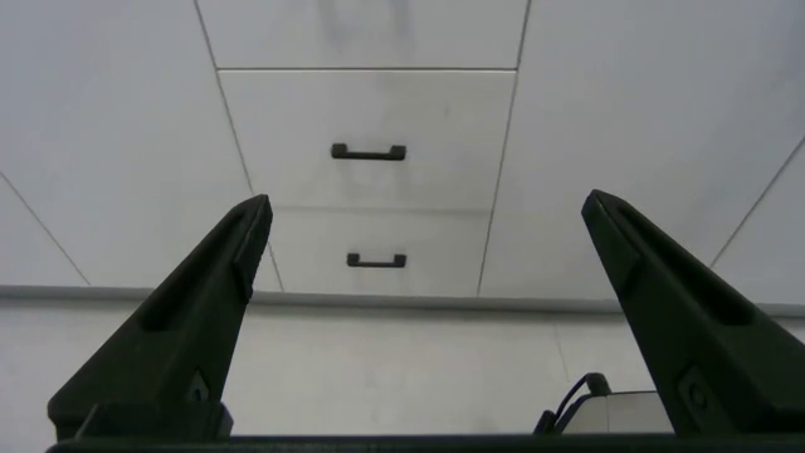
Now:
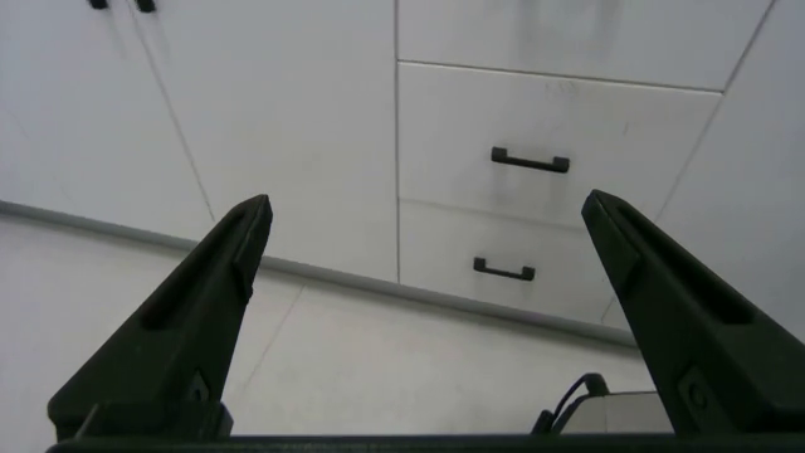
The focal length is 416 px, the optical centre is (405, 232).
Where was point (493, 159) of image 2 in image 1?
[334, 155]
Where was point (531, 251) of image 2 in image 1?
[397, 238]
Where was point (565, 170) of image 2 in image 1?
[402, 158]
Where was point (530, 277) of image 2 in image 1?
[402, 264]
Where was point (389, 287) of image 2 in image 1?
[280, 296]
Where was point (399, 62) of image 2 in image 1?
[218, 70]
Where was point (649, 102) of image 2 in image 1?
[457, 85]
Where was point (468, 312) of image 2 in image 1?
[362, 308]
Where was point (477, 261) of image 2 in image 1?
[350, 256]
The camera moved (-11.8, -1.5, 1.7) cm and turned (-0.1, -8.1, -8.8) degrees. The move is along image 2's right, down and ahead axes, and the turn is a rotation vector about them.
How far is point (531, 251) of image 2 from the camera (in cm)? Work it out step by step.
Match in image 1: (397, 238)
Lens distortion: small
Corrected for the turn = (397, 238) rotated by (0.1, 8.1, 8.8) degrees = (455, 241)
Parallax in x = 455 - 531 = -76 px
Pixels from centre = 455 - 405 = 50 px
Depth = (focal length * move right - pixels from centre * move ahead) / parallax = (416 * (-11.8) - 50 * 1.7) / (-76) = (-4908.8 - 85) / (-76) = -4993.8 / (-76) = 65.7 cm
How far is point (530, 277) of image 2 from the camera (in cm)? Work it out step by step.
Match in image 1: (402, 264)
Lens distortion: small
Corrected for the turn = (402, 264) rotated by (0.1, 8.1, 8.8) degrees = (456, 267)
Parallax in x = 456 - 530 = -74 px
Pixels from centre = 456 - 405 = 51 px
Depth = (focal length * move right - pixels from centre * move ahead) / parallax = (416 * (-11.8) - 51 * 1.7) / (-74) = (-4908.8 - 86.7) / (-74) = -4995.5 / (-74) = 67.5 cm
